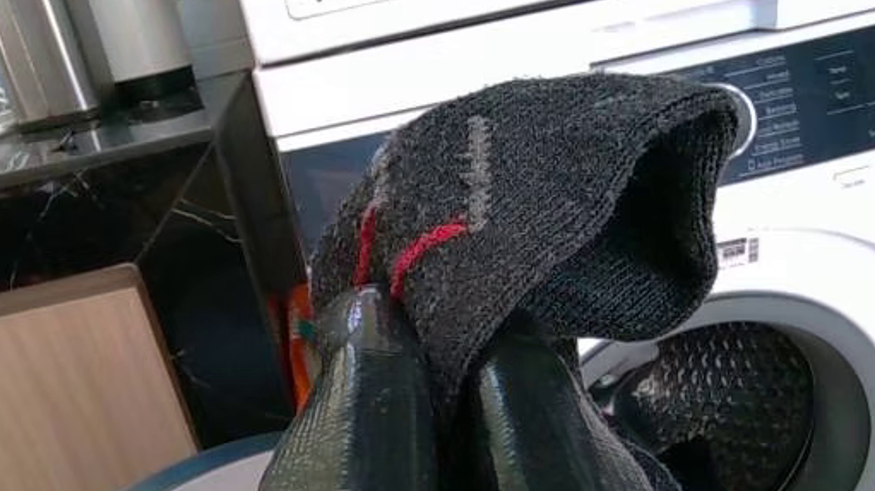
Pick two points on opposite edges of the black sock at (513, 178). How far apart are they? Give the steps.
Physical span ≈ 3.8 cm
Edge pixels: (481, 93), (575, 338)
Span in pixels = √((575 - 481)² + (338 - 93)²) = 262 px
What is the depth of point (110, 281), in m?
0.597
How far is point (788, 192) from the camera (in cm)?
49.6
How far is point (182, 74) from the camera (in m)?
0.923
